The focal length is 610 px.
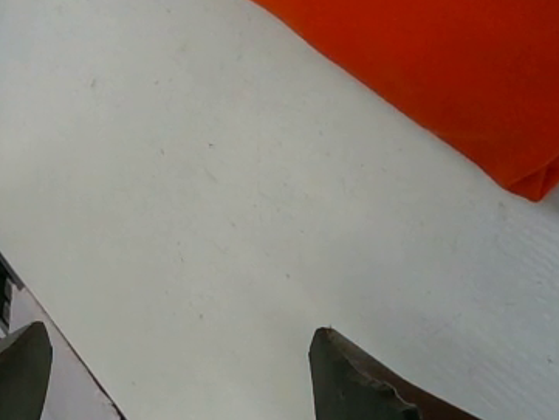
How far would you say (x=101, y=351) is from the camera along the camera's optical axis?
405mm

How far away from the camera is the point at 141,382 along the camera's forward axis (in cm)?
37.8

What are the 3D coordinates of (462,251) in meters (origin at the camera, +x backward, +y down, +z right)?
(-0.215, 0.015, 0.062)

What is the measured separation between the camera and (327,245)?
0.25m

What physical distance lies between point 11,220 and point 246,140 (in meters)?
0.27

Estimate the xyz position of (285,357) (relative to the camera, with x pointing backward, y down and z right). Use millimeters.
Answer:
(-284, 69, 3)

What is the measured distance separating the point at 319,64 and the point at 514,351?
0.406ft

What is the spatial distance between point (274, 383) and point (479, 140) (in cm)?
15.7

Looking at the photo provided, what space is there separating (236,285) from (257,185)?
0.06m

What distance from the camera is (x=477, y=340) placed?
0.22 m

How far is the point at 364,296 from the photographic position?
247mm

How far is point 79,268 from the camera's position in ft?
1.31

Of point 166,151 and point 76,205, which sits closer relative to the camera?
point 166,151

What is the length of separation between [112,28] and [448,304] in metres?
0.22

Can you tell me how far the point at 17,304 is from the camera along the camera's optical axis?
0.48 metres

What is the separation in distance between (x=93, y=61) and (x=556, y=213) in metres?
0.25

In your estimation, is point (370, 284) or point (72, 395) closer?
point (370, 284)

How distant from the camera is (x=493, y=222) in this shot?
20.7cm

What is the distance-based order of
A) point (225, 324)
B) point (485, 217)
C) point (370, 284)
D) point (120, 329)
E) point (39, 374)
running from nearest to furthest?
1. point (39, 374)
2. point (485, 217)
3. point (370, 284)
4. point (225, 324)
5. point (120, 329)

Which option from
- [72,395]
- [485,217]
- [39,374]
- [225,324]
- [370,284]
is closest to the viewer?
[39,374]

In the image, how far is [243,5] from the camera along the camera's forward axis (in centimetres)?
25.7

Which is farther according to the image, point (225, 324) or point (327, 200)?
point (225, 324)

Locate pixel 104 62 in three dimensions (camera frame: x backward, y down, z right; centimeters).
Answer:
(-33.0, -8.0, -9.6)
